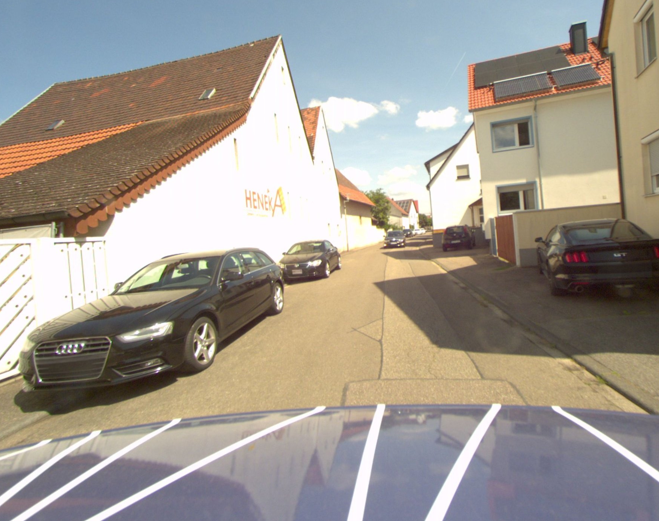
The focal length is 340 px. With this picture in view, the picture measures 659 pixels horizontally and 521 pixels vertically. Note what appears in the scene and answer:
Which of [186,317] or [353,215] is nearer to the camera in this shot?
[186,317]

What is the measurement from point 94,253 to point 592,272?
26.1 ft

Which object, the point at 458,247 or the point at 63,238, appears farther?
the point at 458,247

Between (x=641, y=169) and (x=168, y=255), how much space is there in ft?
36.3

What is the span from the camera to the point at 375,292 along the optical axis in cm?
881

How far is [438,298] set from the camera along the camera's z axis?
7761mm

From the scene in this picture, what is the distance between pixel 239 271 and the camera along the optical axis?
6.17m

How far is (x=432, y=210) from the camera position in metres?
27.1

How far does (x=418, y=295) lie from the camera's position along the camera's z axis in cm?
808

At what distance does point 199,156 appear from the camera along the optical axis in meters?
8.70

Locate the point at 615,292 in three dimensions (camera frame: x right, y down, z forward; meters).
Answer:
(4.33, 0.51, 4.58)

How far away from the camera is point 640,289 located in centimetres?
440

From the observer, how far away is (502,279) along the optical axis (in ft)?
28.6

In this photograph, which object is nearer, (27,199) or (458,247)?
(27,199)

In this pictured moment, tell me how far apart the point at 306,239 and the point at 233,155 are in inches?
299

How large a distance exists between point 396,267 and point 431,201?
1527cm

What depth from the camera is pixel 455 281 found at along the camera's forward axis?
9.86m

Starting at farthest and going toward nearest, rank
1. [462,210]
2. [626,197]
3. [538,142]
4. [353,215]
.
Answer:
[353,215], [462,210], [538,142], [626,197]

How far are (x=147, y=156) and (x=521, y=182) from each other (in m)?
13.5

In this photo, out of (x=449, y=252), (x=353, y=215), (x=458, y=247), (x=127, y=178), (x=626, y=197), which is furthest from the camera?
(x=353, y=215)

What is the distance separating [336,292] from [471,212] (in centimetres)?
2017

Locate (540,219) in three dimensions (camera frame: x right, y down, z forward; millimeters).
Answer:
(6451, -1231, 9378)

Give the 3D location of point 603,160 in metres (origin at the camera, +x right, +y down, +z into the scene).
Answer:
(11.14, -4.01, 11.95)
